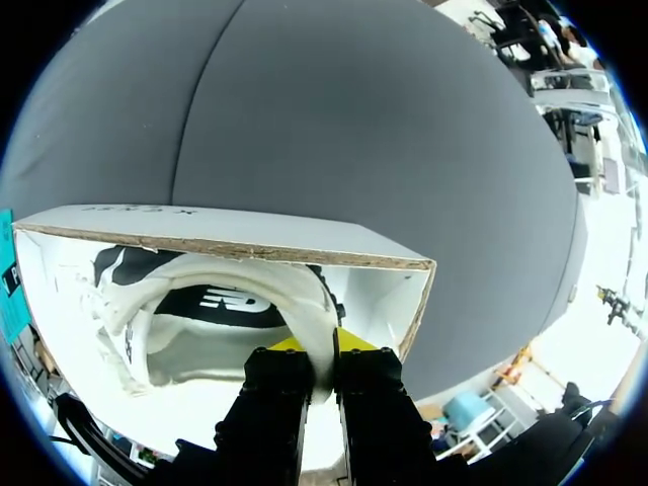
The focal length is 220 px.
how far away is the spot at pixel 473,201 from the spot at pixel 329,126
[1] 0.195 metres
[2] 0.117 metres
[3] 0.071 metres
1

Which has the lower depth value, the spot at pixel 463,395 or the spot at pixel 473,201?
[1] the spot at pixel 463,395
[2] the spot at pixel 473,201
2

How far does the spot at pixel 222,130 sit from the spot at pixel 294,217?
[1] 0.068 metres
[2] 0.097 metres
[3] 0.140 metres
2

For my depth test, please say which of the spot at pixel 367,149 and the spot at pixel 222,130 is the farther object.
[1] the spot at pixel 367,149
[2] the spot at pixel 222,130
1

How much distance separates the camera from the spot at pixel 443,153?
[1] 0.367 metres
[2] 0.190 metres
2

Is the spot at pixel 329,126 at less than 0.084 metres from the camera?
[1] Yes
[2] No
2

Kindly provide the distance between the spot at pixel 463,395 and the spot at pixel 443,153.
[1] 0.878 metres
[2] 6.482 metres
[3] 3.329 metres
[4] 1.710 metres
3

